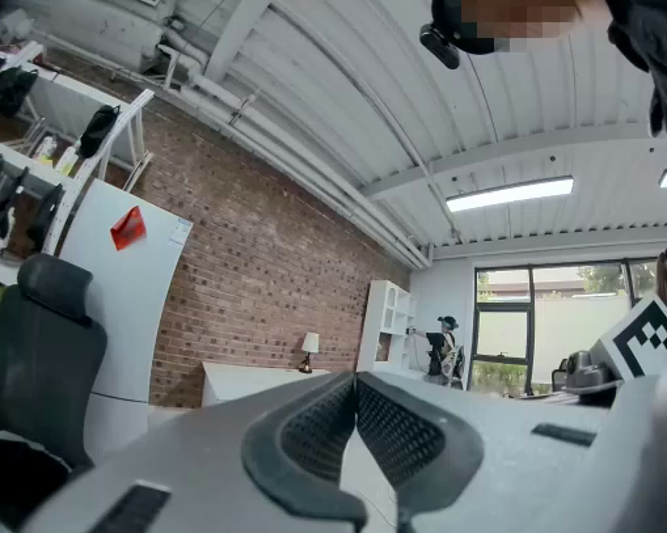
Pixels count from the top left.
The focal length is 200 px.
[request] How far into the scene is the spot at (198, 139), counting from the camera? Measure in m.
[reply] 1.3
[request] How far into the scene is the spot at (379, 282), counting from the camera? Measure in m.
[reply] 2.5
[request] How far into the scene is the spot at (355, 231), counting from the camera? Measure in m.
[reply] 2.6
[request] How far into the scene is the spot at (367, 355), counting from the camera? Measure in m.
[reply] 2.2
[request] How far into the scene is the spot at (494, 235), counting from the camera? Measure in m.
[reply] 2.5
